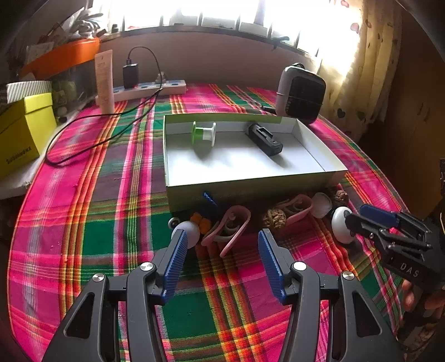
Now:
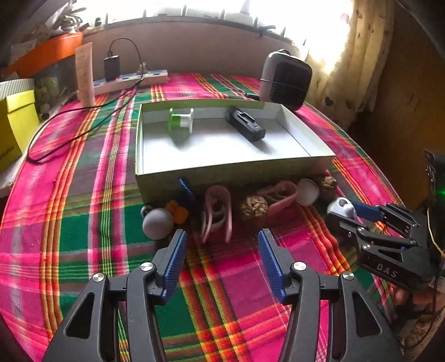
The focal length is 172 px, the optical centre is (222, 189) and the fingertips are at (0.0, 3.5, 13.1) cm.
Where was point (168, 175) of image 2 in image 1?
[195, 188]
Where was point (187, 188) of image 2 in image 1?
[212, 201]
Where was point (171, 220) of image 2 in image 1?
[198, 231]
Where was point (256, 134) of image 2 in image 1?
[274, 149]
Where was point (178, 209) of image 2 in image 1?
[202, 220]
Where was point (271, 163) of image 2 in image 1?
[289, 178]
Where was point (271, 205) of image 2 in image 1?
[289, 217]
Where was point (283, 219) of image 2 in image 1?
[299, 230]
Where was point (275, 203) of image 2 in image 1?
[292, 216]
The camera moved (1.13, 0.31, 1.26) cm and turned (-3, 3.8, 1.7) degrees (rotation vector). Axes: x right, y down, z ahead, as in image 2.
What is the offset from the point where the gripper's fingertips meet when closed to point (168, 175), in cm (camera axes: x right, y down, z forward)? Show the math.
Match in image 1: (195, 188)
Lens distortion: too large to triangulate
Depth by eye ≈ 12.9 cm
Right of the camera ≈ -4.2 cm
Down from the camera ≈ -1.1 cm
From the fingertips = (right, down, depth) - fingertips = (-4.2, -1.1, 12.9) - (0.0, 3.5, 13.1) = (-4.2, -4.6, -0.2) cm
Between the fingers? no
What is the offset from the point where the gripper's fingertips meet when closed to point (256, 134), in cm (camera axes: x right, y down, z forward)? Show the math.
Match in image 1: (274, 149)
Lens distortion: small
Without the rotation = (274, 149) rotated by (3, -3.8, -1.7) degrees = (261, 139)
Shift in x = 261 - 256 = 5 px, too small to triangulate
Depth by eye ≈ 22.1 cm
Right of the camera ≈ 4.6 cm
Down from the camera ≈ -7.4 cm
From the fingertips = (right, down, depth) - fingertips = (4.6, -7.4, 22.1) - (0.0, 3.5, 13.1) = (4.6, -10.9, 9.0) cm
Between the fingers? no
